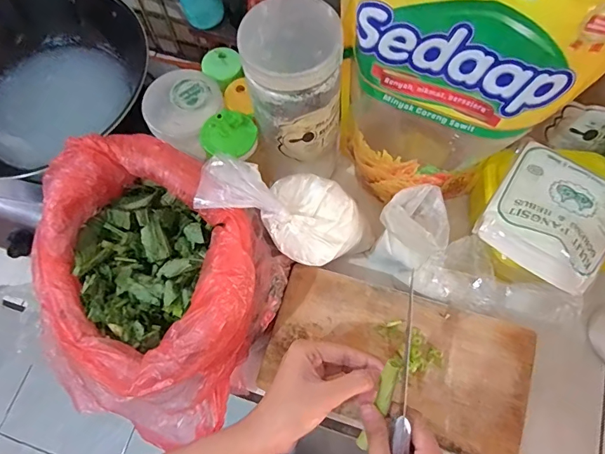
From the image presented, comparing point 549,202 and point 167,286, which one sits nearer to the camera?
point 549,202

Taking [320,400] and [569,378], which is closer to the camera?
[320,400]

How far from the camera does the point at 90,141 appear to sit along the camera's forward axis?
42.3 cm

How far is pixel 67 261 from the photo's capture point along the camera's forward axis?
0.437 m

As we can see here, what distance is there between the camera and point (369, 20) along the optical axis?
34.3 centimetres

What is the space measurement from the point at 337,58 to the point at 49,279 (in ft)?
1.168

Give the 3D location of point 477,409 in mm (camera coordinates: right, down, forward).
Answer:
(162, 170, 389)

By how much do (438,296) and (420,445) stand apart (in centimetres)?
15.9

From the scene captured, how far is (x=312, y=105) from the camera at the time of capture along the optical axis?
39.0 cm

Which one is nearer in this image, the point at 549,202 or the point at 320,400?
the point at 320,400

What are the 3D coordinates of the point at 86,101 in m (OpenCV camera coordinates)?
(-0.361, -0.207, 0.708)

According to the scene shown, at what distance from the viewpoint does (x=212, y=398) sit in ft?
1.350

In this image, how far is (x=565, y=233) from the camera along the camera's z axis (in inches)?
13.85

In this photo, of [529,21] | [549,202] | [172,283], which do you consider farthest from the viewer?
[172,283]

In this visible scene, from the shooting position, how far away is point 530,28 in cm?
30.6

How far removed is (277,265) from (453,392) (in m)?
0.207

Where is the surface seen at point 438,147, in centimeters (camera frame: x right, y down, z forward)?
(17.1, -9.9, 53.8)

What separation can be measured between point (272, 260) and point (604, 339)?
14.20 inches

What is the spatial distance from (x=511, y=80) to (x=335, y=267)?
268 millimetres

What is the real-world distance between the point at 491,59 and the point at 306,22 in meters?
0.154

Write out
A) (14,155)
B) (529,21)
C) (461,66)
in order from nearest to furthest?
(529,21), (461,66), (14,155)

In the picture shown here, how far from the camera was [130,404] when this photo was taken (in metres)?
0.387

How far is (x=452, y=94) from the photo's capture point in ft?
1.200
